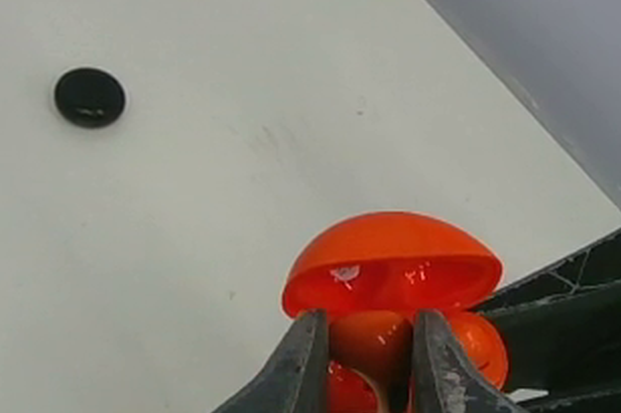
In terms of distance from the camera, is the black round case at (91, 97) closer or farther than the case lid?
farther
is the case lid down or up from the black round case at (91, 97) in the photo? one word answer
down
Which way along the image's horizontal axis does the case lid need to go to meet the black round case at (91, 97)? Reply with left or right.
left
Is the black round case at (91, 97) more than 10 cm wide from edge to edge? Return a boolean.
false
